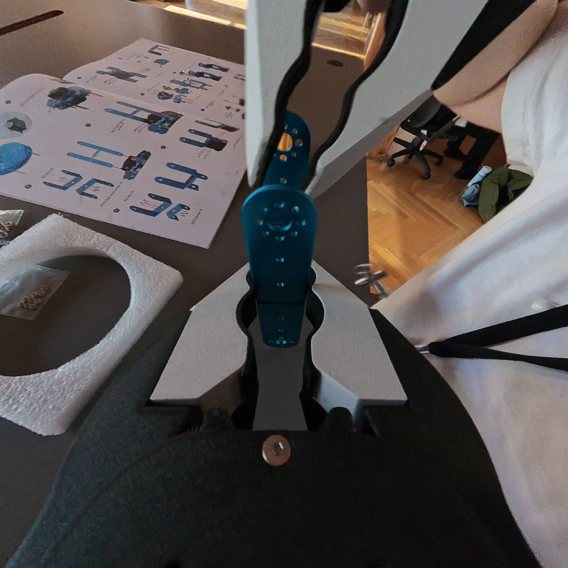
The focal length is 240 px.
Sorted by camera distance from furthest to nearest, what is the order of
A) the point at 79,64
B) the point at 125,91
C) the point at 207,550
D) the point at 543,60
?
the point at 79,64 → the point at 125,91 → the point at 543,60 → the point at 207,550

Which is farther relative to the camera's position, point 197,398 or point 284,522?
point 197,398

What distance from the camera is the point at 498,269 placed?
21.4cm

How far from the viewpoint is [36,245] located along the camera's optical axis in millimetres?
176

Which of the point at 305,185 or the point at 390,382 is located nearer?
the point at 390,382

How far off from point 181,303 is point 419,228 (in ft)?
7.555

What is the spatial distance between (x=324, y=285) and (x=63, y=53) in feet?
1.852

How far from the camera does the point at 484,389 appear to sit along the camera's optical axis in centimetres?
19.2

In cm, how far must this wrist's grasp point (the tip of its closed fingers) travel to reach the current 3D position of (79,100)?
34.1

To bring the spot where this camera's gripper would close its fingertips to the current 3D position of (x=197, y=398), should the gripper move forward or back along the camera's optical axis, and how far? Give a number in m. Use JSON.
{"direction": "back", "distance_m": 0.089}

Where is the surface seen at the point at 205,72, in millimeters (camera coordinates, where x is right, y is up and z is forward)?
(-131, 354, 398)

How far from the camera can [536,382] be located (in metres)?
0.169

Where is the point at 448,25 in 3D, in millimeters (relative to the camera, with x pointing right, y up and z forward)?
(50, 78, 72)

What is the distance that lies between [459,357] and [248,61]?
259mm

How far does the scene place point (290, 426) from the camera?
15.3 centimetres

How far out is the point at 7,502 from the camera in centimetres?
11.9

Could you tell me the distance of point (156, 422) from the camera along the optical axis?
5.9cm

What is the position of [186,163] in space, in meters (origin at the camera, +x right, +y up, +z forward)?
(-0.108, 0.134, 0.266)

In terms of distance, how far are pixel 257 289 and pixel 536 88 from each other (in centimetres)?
33.6

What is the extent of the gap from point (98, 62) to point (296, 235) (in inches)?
20.34

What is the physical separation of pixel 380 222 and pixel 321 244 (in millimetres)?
2012

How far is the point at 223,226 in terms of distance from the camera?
0.233 m

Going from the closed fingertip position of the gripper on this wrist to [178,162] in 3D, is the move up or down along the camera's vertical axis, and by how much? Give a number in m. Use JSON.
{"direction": "up", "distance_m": 0.121}

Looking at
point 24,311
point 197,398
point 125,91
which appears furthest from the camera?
point 125,91

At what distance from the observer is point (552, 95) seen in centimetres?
21.9

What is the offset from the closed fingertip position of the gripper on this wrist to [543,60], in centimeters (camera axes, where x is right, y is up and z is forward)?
(24.0, 19.2, 6.7)

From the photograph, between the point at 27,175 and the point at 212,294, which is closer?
the point at 212,294
